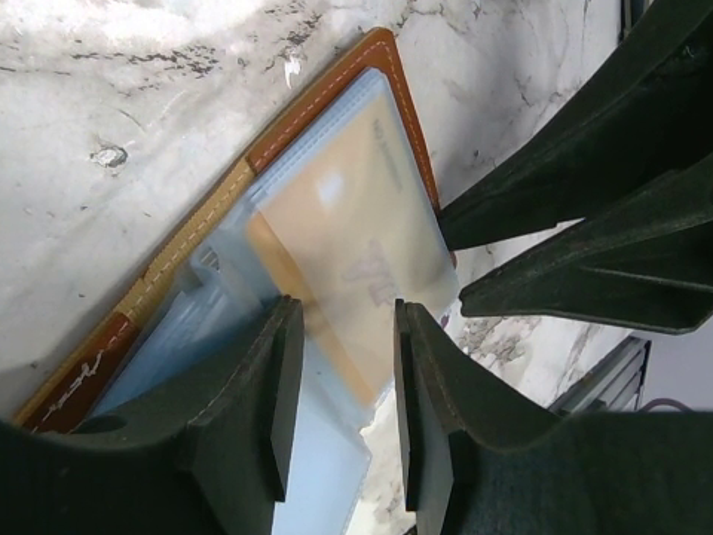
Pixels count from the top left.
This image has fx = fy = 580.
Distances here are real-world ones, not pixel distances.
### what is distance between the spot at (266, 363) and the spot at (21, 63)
approx. 2.7 inches

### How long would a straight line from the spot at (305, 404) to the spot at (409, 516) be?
approx. 4.9 inches

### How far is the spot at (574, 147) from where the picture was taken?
approx. 7.1 inches

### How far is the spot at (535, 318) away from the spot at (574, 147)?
approx. 7.0 inches

